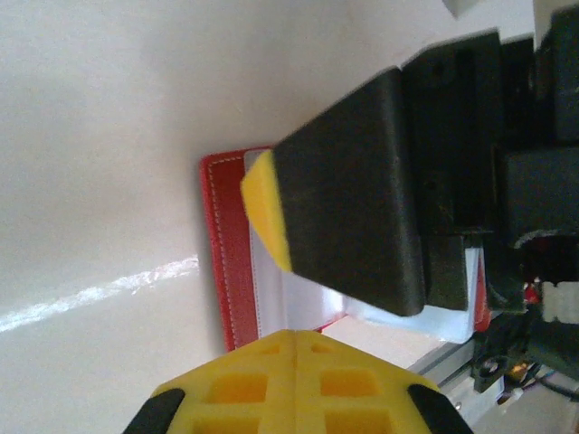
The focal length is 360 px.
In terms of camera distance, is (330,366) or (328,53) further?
(328,53)

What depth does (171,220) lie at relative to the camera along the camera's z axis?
0.139m

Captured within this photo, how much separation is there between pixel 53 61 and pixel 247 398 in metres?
0.111

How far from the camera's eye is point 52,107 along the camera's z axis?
0.109 meters

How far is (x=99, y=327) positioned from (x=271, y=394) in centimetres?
9.9

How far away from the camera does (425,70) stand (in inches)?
3.12

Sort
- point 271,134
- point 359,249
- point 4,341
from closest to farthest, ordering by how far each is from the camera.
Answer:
point 359,249, point 4,341, point 271,134

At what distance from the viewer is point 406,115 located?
0.276 feet

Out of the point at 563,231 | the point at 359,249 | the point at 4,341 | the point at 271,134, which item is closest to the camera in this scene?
the point at 563,231

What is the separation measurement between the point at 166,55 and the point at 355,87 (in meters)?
0.093

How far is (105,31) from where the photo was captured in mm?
112

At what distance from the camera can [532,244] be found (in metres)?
0.087

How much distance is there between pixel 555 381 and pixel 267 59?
0.509 m

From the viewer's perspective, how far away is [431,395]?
6.0 centimetres

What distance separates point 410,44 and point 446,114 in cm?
13.5

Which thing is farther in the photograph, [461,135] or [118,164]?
[118,164]

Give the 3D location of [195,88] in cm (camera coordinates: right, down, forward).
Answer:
(-3.5, -4.8, 13.3)

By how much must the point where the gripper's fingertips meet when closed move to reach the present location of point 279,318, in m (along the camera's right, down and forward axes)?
(-0.007, 0.017, 0.088)

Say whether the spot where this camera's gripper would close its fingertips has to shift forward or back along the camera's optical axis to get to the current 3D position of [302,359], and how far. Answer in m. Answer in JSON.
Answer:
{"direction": "back", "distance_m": 0.020}

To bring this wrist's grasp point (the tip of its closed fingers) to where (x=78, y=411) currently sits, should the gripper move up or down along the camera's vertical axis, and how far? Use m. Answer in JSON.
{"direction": "down", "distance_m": 0.040}

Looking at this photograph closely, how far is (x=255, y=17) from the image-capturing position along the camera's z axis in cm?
13.9

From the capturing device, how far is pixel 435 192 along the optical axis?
8.5cm

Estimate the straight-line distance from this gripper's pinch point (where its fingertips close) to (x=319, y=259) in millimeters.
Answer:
24

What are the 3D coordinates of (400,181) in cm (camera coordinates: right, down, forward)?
(2.5, -0.8, 8.2)

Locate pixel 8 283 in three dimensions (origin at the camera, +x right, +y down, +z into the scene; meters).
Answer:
(-0.090, 0.021, 0.113)

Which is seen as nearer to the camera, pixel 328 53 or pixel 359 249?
pixel 359 249
